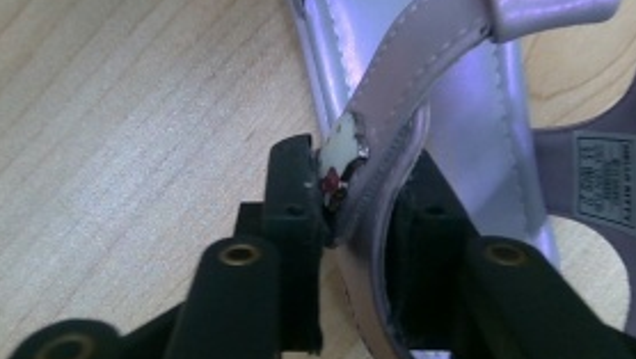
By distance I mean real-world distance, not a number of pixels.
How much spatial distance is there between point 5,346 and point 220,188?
0.241 ft

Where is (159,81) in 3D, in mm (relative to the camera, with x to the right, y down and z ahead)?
(-44, -27, 135)

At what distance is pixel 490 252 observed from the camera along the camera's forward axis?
0.238 feet

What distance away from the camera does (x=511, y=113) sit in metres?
0.112

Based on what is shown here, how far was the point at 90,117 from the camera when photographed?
0.134 m

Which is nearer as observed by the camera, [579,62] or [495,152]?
[495,152]

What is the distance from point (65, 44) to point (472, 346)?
127 millimetres

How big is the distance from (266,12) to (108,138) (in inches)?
2.22

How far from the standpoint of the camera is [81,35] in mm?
133

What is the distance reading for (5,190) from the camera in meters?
0.133

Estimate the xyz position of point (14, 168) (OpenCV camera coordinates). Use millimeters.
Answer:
(-84, -3, 133)

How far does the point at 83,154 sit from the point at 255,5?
0.063 meters

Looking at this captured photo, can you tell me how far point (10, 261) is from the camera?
13.4 cm

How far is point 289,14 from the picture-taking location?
0.137 metres

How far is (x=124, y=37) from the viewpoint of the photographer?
0.134 meters

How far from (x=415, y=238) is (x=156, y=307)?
0.089m

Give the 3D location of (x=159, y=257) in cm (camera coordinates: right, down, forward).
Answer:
(-4.4, 2.1, 13.6)

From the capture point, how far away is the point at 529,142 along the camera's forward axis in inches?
4.46
